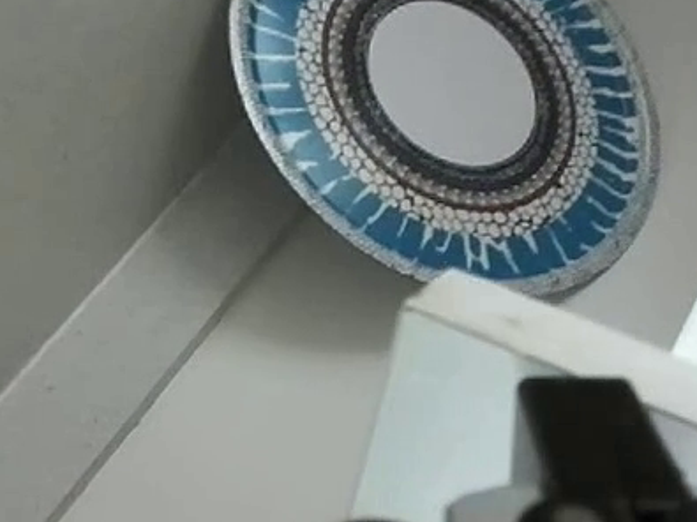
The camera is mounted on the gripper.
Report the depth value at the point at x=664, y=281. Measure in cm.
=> 115.5 cm.
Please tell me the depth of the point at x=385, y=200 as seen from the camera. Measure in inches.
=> 42.2 in.
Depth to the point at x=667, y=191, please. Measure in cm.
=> 122.8 cm.
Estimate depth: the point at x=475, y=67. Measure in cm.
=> 120.0 cm.
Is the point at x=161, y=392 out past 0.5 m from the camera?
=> Yes.
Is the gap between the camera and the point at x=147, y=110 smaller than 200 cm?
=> Yes.
